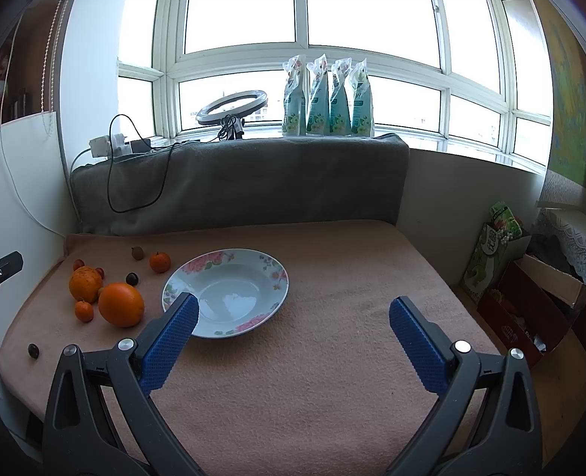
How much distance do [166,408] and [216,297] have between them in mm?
179

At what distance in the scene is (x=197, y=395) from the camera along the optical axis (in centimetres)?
18.3

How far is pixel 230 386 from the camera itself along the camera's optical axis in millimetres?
198

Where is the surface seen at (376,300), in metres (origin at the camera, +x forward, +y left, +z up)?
(0.303, -0.118, -0.089)

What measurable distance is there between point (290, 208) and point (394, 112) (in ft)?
3.50

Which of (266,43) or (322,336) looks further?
(266,43)

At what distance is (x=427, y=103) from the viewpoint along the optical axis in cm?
103.9

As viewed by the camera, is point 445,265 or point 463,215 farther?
point 445,265

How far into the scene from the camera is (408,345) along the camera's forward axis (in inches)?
3.31

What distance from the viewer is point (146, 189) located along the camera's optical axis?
40.8 cm

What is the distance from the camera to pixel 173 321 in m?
0.08

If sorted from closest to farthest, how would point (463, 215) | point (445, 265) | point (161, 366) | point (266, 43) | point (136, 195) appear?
point (161, 366) < point (136, 195) < point (463, 215) < point (445, 265) < point (266, 43)

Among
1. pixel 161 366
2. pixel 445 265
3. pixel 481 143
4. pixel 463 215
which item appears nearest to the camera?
pixel 161 366

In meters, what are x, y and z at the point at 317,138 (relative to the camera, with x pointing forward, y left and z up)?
(0.418, -0.048, 0.193)

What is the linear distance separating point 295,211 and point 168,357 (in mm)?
416

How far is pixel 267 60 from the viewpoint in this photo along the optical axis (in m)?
0.88

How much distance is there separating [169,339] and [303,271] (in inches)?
11.80

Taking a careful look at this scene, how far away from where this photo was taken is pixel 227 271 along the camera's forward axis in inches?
14.09

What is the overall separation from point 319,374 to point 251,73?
125.9 centimetres

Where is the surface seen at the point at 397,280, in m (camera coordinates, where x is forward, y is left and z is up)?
(0.339, -0.167, -0.068)

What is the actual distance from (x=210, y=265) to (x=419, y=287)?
335 millimetres

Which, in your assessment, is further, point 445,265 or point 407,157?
point 445,265

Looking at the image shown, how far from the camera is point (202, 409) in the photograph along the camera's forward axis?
170mm
